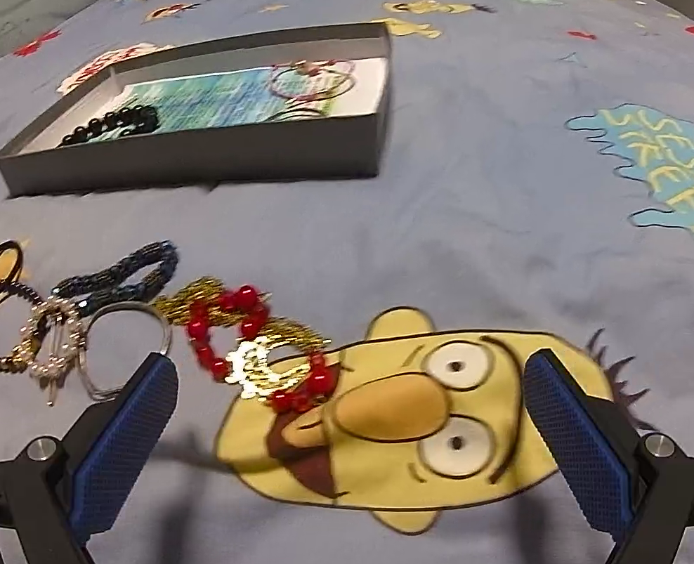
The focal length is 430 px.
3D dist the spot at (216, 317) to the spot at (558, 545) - 5.9 in
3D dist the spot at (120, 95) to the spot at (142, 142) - 8.8 in
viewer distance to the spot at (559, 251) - 6.9 in
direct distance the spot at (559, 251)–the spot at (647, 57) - 15.9 in
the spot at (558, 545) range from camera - 4.2 in
